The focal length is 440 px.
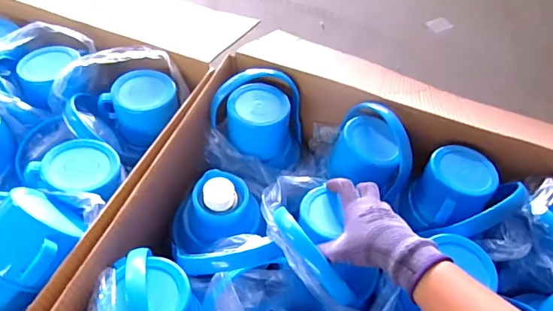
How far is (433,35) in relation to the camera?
70.15 inches

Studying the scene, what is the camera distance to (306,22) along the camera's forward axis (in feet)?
5.477

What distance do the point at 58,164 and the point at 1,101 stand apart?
164 millimetres

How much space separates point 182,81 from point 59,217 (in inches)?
12.49

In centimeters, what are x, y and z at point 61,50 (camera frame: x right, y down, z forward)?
(-36.3, -17.7, 74.4)

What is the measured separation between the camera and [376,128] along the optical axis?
686 millimetres

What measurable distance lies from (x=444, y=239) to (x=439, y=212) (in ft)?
0.255

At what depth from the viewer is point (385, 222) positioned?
0.510m

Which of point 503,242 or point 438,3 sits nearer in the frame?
point 503,242

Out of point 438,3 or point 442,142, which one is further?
point 438,3

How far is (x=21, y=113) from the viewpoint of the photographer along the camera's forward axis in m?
0.684

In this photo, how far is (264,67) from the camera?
78.7 centimetres

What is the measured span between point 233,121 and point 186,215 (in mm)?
166

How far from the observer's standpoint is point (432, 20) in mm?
1799

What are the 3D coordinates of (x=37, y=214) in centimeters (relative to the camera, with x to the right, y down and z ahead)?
(-27.5, 6.8, 50.8)

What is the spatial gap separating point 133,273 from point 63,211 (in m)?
0.152

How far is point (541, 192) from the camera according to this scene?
645 mm

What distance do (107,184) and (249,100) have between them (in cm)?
25.4

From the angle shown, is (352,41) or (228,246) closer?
(228,246)

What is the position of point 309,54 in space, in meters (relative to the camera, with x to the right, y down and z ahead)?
(0.069, -0.209, 0.912)

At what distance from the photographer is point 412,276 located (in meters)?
0.441

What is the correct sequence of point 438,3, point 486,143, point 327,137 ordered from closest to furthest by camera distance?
point 486,143
point 327,137
point 438,3

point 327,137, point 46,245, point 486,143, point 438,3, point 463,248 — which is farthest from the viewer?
point 438,3
